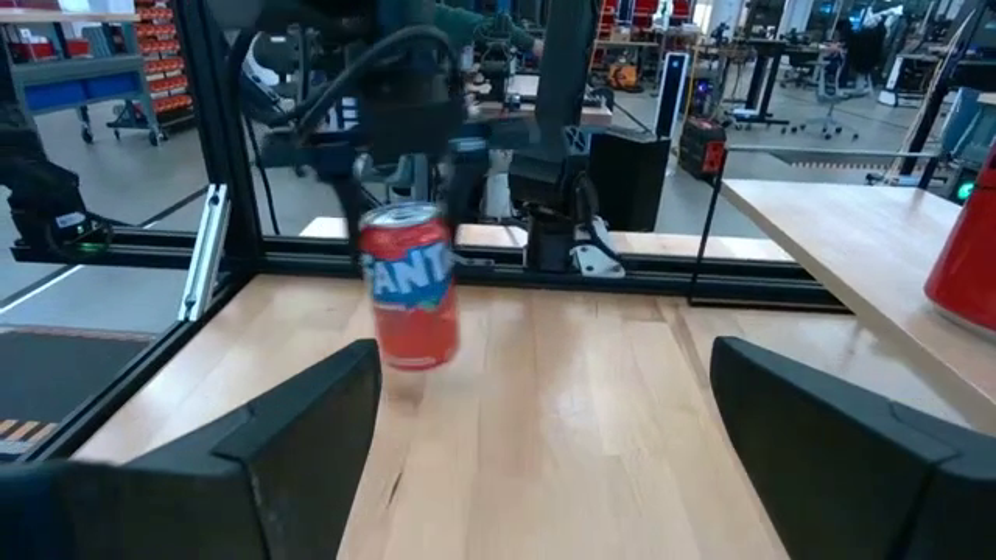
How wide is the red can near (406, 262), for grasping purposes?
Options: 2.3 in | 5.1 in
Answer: 2.3 in
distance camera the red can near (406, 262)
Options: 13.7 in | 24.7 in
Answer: 13.7 in
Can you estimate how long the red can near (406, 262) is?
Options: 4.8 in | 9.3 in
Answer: 4.8 in
